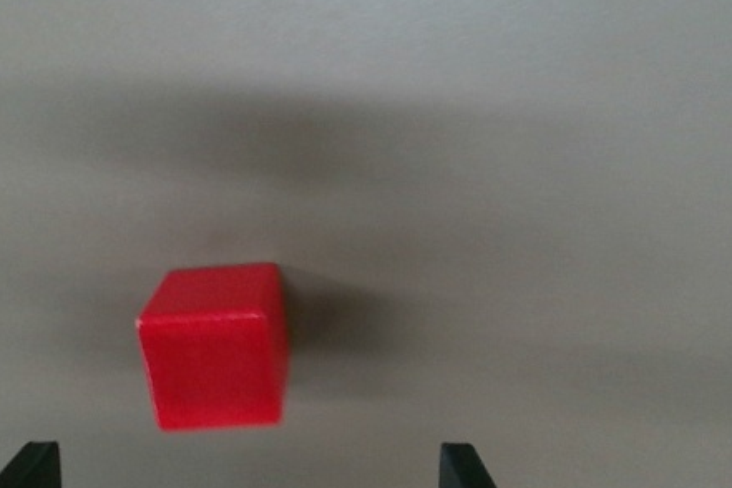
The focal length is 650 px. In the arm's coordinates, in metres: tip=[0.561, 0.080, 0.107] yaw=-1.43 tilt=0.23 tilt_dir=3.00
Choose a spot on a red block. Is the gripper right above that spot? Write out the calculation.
Red block: at (213, 346)
Where the gripper would land: (279, 310)
Gap right in the image ≈ -0.023 m
Gap up in the image ≈ -0.007 m
Image right, in the arm's axes = (cos(yaw), sin(yaw)) = (cos(-1.43), sin(-1.43)) = (0.140, -0.990)
Image up, in the arm's axes = (-sin(yaw), cos(yaw)) = (0.990, 0.140)
Move = gap right × image right + gap up × image up = -0.023 × (0.140, -0.990) + (-0.007) × (0.990, 0.140) = (-0.010, 0.022) m
Goal = tip + move = (0.561, 0.080) + (-0.010, 0.022) = (0.551, 0.102) m
Distance to move = √((-0.010)² + 0.022²) = 0.024 m
Lined up (within 0.02 m)? 0.024 ≥ 0.02, so no
